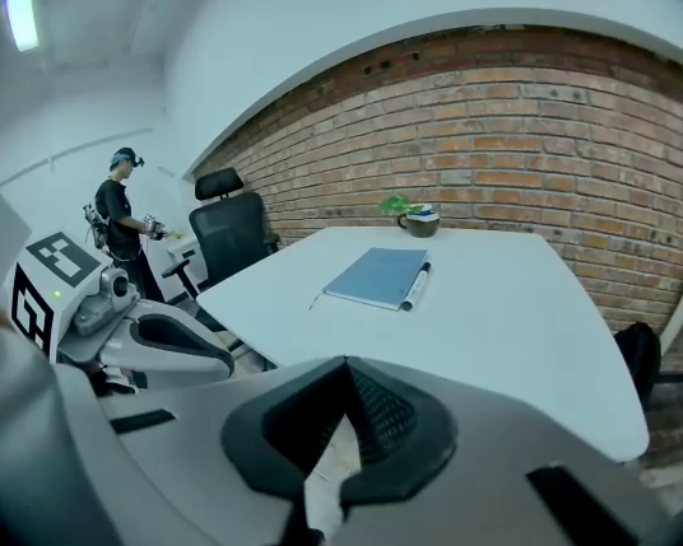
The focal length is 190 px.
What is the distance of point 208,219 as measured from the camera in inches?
45.54

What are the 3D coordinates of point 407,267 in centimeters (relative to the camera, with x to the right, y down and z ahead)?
(13.2, -1.0, 37.4)

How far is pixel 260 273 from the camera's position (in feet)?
1.67

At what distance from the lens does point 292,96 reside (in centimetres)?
75.8

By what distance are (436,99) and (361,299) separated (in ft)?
2.38

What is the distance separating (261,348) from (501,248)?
0.55 metres

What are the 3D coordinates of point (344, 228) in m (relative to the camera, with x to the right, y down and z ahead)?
(0.012, -0.185, 0.784)

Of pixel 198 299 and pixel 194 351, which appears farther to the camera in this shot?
pixel 198 299

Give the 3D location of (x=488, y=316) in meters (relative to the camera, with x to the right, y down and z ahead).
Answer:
(0.205, 0.063, 0.227)

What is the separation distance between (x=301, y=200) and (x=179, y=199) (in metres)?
1.92

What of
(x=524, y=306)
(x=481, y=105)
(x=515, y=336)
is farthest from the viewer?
(x=481, y=105)

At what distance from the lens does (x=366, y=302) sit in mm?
312

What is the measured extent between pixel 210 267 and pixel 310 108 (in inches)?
45.40

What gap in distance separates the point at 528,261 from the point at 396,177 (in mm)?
561

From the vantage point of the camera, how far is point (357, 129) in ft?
2.26

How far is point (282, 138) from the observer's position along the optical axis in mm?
920

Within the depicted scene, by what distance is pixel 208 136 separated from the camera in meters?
1.10

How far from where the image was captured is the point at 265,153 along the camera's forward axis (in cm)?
104.1

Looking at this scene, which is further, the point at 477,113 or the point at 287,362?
the point at 477,113

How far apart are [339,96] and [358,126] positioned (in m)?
0.18

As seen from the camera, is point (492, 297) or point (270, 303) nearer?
point (492, 297)

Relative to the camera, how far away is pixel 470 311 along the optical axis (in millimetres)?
245

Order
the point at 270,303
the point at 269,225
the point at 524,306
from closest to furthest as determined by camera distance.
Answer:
1. the point at 524,306
2. the point at 270,303
3. the point at 269,225
